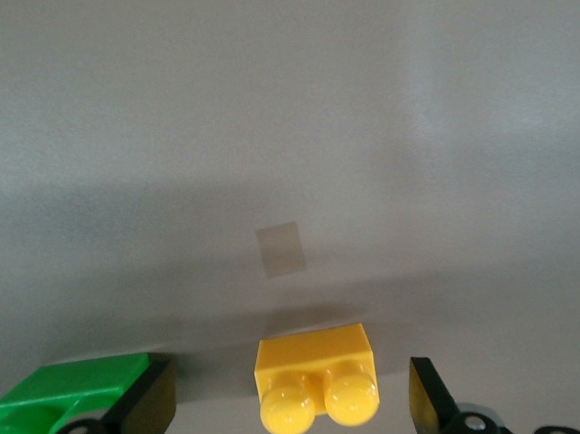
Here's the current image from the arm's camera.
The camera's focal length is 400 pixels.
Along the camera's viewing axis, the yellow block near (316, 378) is 8.3 inches out.
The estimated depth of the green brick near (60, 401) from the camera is 7.9 inches.
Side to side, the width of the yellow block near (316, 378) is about 2.5 inches.
